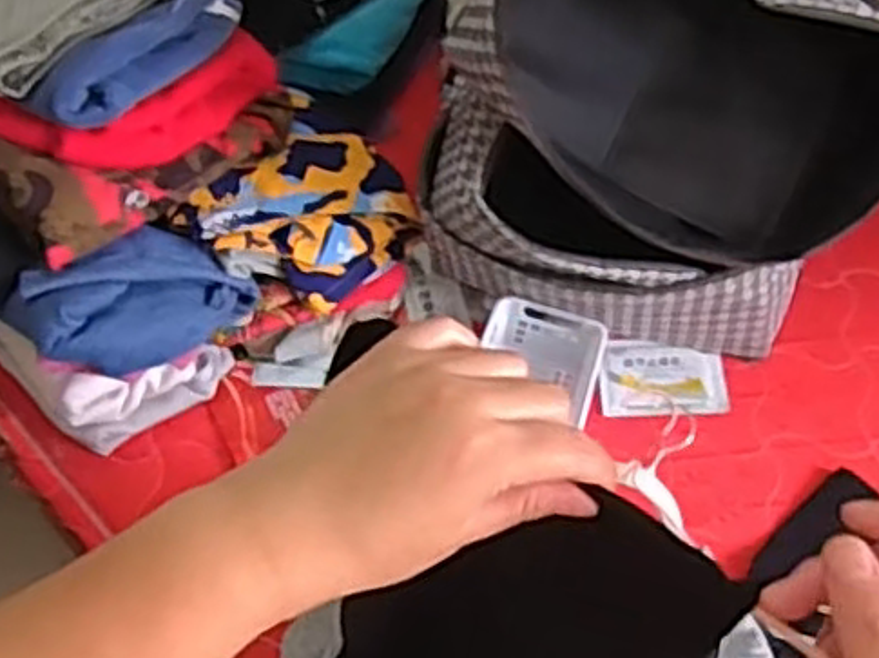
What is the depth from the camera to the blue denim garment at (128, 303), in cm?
117.9
